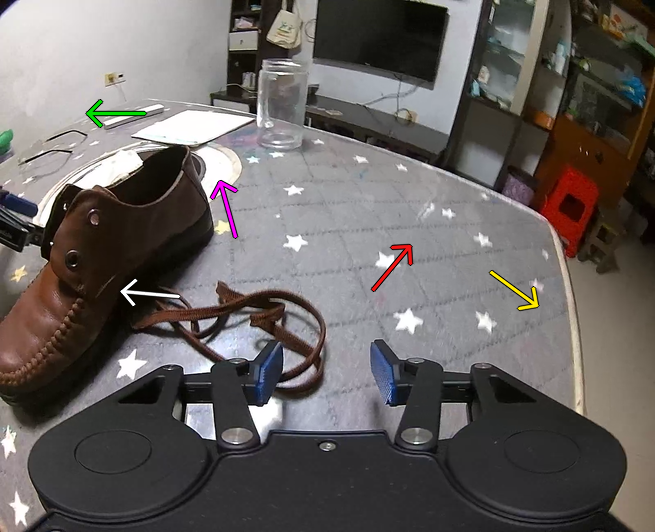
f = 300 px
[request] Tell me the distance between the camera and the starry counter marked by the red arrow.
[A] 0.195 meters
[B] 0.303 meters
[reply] [B]
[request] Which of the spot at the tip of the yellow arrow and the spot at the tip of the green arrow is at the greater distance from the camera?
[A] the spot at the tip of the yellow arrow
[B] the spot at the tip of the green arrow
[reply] [B]
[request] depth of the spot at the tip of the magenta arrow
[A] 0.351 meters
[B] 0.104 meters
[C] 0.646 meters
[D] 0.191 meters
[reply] [A]
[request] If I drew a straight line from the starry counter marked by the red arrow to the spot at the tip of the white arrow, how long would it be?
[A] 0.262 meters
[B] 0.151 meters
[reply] [A]
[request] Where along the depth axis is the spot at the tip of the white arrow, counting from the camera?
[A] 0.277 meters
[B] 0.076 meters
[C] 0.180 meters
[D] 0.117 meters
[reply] [C]
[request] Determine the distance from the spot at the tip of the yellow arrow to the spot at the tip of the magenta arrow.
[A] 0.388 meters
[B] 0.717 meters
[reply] [A]
